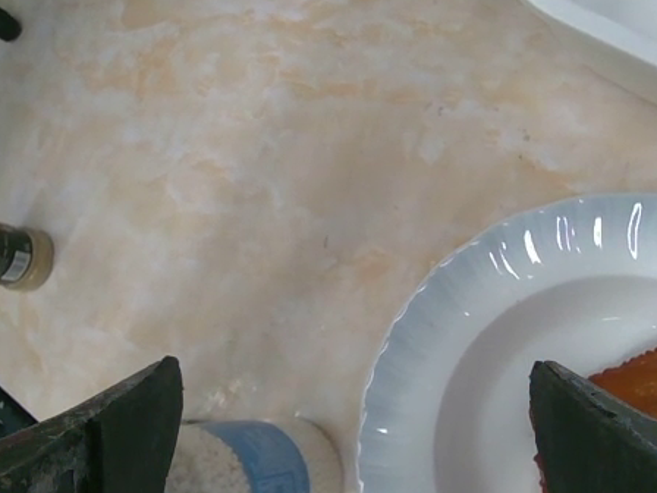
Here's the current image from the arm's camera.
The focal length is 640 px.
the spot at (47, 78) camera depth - 43.3 centimetres
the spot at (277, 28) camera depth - 37.3 centimetres
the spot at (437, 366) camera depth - 26.3 centimetres
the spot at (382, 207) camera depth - 32.6 centimetres
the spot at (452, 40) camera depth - 33.1 centimetres
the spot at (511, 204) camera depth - 30.1 centimetres
